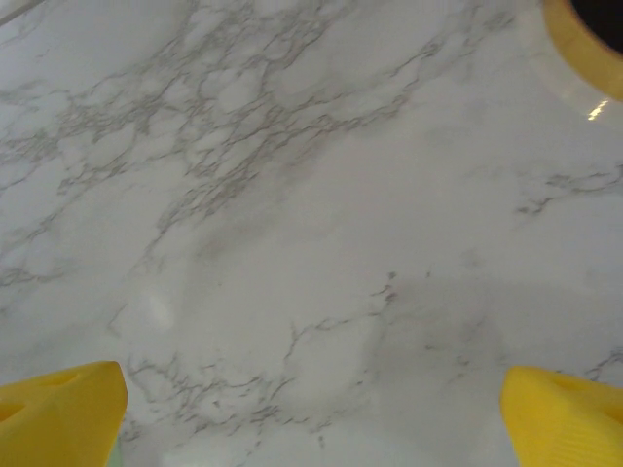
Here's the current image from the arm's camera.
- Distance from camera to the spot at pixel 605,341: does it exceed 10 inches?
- no
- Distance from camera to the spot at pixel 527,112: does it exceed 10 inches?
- no
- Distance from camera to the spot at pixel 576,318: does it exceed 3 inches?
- yes
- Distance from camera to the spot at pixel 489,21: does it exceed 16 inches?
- no
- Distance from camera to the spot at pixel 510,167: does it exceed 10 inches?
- no
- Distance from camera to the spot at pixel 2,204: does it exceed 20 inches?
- no
